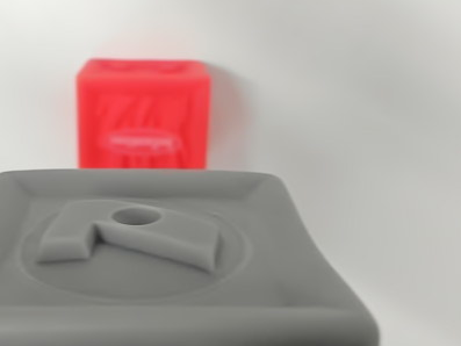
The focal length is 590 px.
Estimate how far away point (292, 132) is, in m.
0.294
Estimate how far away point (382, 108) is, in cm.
29.0
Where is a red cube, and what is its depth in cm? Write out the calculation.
Position in the image: (143, 109)
Edge pixels: (79, 113), (208, 113)
Size in the image = 208 - 79 = 129 px
Real size: about 5.3 cm
Depth = focal length * real size / size in the image = 590 * 5.3 / 129 = 24.2 cm
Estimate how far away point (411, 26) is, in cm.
27.9
